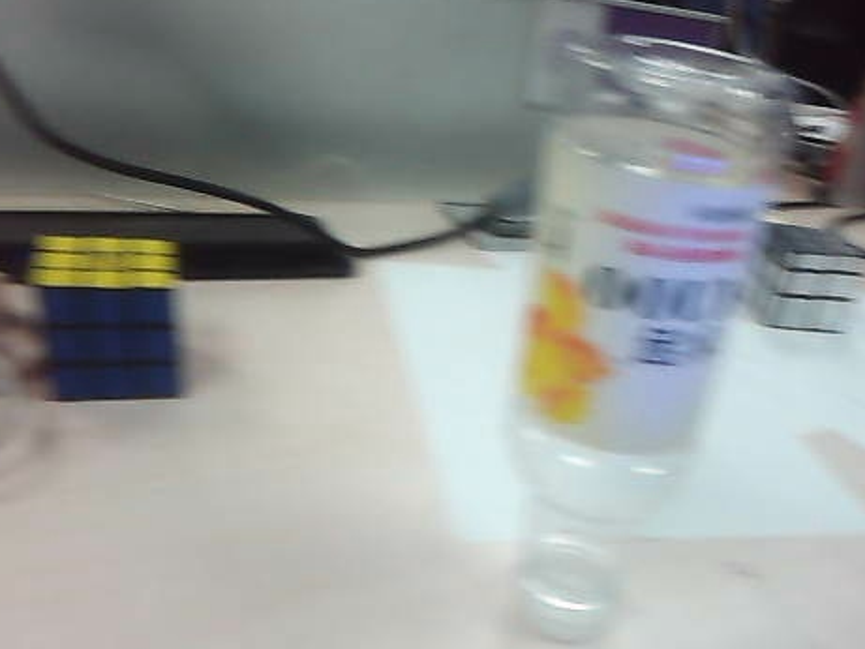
The bottle wider than 1.2 inches? Format: JSON
=> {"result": true}
Does the bottle need moving right or left to be centred horizontally in the frame? Format: JSON
=> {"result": "left"}
